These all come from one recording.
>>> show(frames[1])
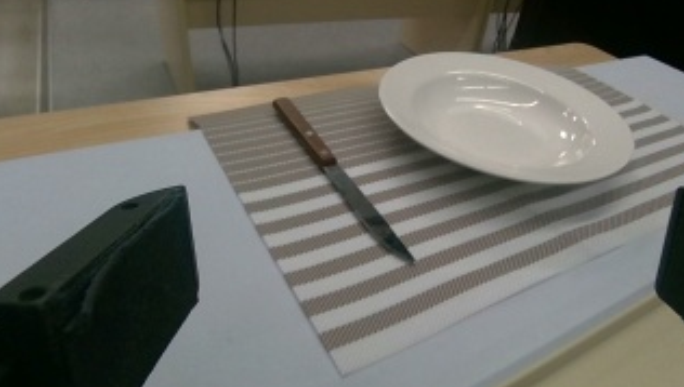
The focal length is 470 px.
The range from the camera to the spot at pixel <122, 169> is 342 mm.
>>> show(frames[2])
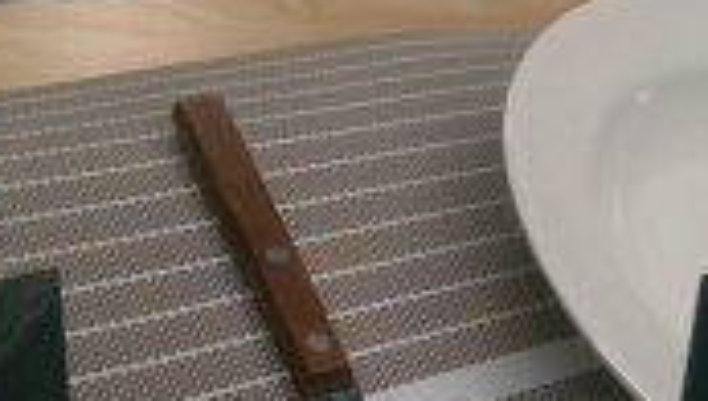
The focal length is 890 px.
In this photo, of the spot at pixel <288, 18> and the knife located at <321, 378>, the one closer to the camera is the knife located at <321, 378>.
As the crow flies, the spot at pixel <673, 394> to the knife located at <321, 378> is 81 mm.
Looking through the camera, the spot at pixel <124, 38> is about 327 mm away.
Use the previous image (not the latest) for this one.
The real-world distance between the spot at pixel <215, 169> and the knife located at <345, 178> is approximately 94 mm.
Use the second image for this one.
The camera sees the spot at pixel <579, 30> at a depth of 294 mm.
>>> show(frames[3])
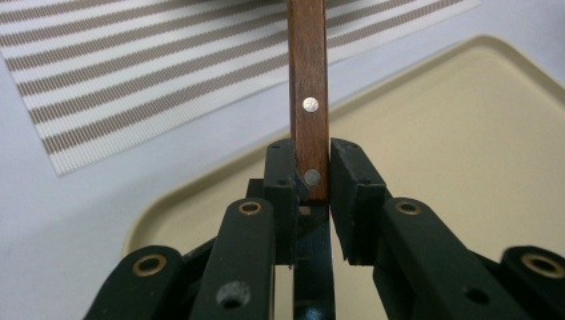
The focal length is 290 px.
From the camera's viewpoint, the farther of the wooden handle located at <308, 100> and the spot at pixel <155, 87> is the spot at pixel <155, 87>.
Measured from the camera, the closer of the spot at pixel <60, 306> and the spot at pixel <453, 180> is the spot at pixel <60, 306>.
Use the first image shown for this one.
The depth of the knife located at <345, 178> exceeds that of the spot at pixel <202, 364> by 117 mm.
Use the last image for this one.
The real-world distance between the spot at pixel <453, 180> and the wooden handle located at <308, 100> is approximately 158 mm.
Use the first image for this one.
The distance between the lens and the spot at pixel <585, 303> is 272 mm.
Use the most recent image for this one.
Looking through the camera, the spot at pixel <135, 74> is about 196 mm away.
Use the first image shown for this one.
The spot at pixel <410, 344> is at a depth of 243 mm.
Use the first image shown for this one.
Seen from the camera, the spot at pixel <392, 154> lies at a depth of 383 mm.
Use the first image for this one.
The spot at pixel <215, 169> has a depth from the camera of 349 mm.
